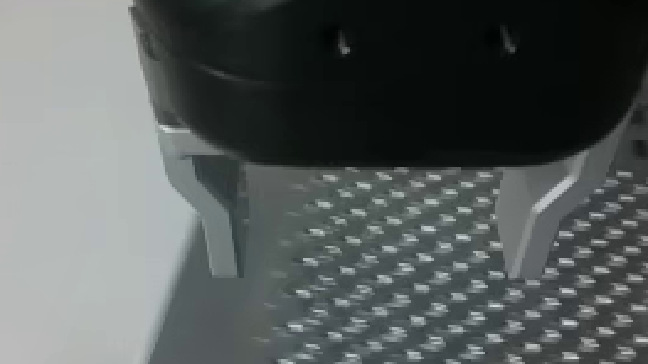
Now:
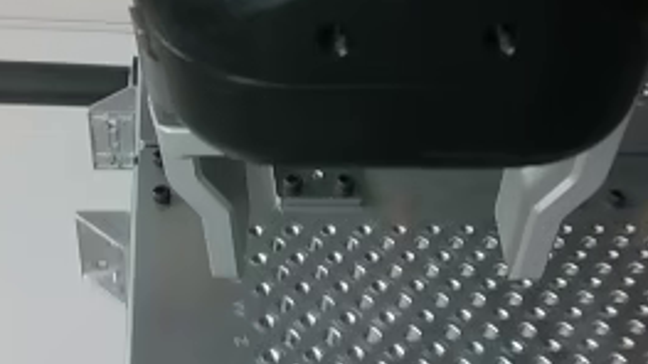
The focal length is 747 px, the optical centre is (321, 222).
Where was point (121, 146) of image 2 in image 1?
hidden
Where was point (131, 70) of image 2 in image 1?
out of view
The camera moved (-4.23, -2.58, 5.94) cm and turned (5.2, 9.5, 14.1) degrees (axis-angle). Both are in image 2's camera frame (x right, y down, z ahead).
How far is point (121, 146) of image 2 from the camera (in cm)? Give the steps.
Match in image 1: hidden, so can't triangulate
Depth ≈ 48.6 cm
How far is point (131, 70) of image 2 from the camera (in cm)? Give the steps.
Match in image 1: out of view, so can't triangulate
Depth ≈ 52.8 cm
